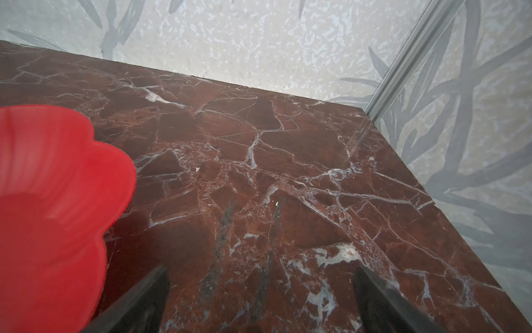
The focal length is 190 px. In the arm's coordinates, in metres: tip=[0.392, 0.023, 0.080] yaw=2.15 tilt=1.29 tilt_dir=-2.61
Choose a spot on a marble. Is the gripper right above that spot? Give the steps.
Marble: at (278, 196)
Going straight down, the gripper lands at: (240, 310)
Gap right in the image ≈ 0.038 m
Gap up in the image ≈ 0.108 m
Image right, in the arm's axes = (cos(yaw), sin(yaw)) = (cos(2.15), sin(2.15)) = (-0.547, 0.837)
Image up, in the arm's axes = (-sin(yaw), cos(yaw)) = (-0.837, -0.547)
Move = gap right × image right + gap up × image up = 0.038 × (-0.547, 0.837) + 0.108 × (-0.837, -0.547) = (-0.111, -0.027) m
New position = tip + move = (0.392, 0.023) + (-0.111, -0.027) = (0.281, -0.004) m
Length of the move = √((-0.111)² + (-0.027)²) = 0.114 m
Lined up (within 0.02 m)? 0.114 ≥ 0.02, so no
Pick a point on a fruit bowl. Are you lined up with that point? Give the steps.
Fruit bowl: at (67, 177)
Going straight down, the gripper lands at: (240, 310)
Gap right in the image ≈ -0.158 m
Gap up in the image ≈ 0.080 m
Image right, in the arm's axes = (cos(yaw), sin(yaw)) = (cos(2.15), sin(2.15)) = (-0.547, 0.837)
Image up, in the arm's axes = (-sin(yaw), cos(yaw)) = (-0.837, -0.547)
Move = gap right × image right + gap up × image up = -0.158 × (-0.547, 0.837) + 0.080 × (-0.837, -0.547) = (0.019, -0.176) m
New position = tip + move = (0.392, 0.023) + (0.019, -0.176) = (0.411, -0.153) m
Length of the move = √(0.019² + (-0.176)²) = 0.177 m
Lined up (within 0.02 m)? 0.177 ≥ 0.02, so no
